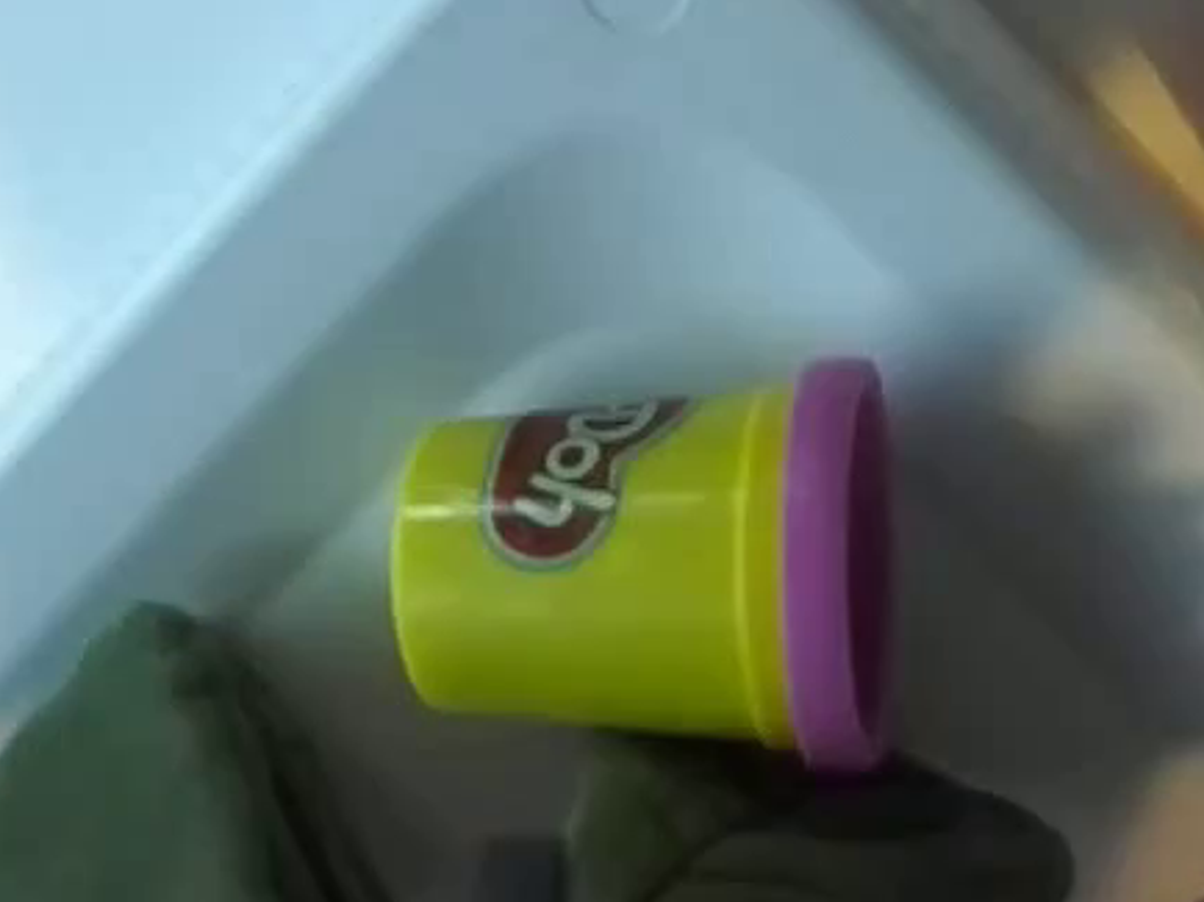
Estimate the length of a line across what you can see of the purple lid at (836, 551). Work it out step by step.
Physical span ≈ 4.9 cm
Edge pixels: (836, 359), (836, 770)
Span in the image = 770 − 359 = 411 px
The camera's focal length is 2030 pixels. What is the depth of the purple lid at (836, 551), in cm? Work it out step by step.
Depth = focal length × physical span / span in the image = 2030 × 4.9 / 411 = 24.2 cm
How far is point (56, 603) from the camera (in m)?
0.27
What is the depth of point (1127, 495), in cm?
26.1
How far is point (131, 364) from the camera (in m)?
0.26
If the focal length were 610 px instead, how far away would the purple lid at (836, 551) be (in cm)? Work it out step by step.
Depth = focal length × physical span / span in the image = 610 × 4.9 / 411 = 7.3 cm
